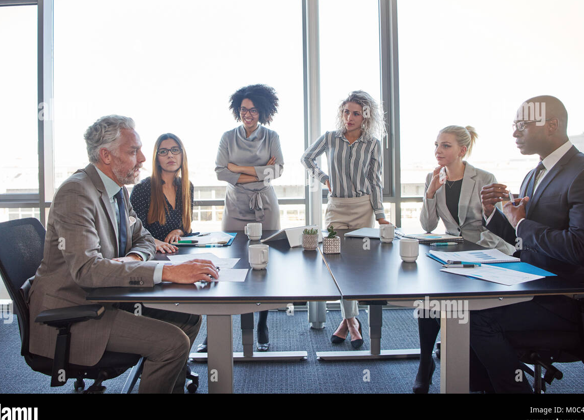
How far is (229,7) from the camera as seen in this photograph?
3846mm

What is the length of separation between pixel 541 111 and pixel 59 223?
219cm

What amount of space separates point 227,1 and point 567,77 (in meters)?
3.50

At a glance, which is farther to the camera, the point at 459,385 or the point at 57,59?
the point at 57,59

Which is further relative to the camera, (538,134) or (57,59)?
(57,59)

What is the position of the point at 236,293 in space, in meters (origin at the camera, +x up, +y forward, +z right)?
(-0.29, 1.37, -0.19)

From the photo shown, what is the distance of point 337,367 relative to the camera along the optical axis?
2.65 m

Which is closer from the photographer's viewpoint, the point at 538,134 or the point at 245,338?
the point at 538,134

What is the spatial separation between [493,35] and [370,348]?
10.7 ft

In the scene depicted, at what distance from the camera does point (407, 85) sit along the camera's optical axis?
390 cm

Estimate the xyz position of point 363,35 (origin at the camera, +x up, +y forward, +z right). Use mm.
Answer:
(1742, 3900, 715)

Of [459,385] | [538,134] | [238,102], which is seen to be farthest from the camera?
[238,102]

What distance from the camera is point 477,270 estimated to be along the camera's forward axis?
1.60m

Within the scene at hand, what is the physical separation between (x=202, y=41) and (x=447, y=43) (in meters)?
2.42

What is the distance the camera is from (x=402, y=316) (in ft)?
11.9

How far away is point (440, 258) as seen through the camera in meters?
1.81

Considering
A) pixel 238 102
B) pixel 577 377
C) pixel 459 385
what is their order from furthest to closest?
pixel 238 102 > pixel 577 377 > pixel 459 385

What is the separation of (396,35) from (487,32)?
0.92m

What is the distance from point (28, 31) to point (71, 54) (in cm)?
54

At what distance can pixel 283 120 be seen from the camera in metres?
3.85

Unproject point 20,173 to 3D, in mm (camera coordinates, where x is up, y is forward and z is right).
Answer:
(366, 3966, -2740)

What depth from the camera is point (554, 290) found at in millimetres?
1332

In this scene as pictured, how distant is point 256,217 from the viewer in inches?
119
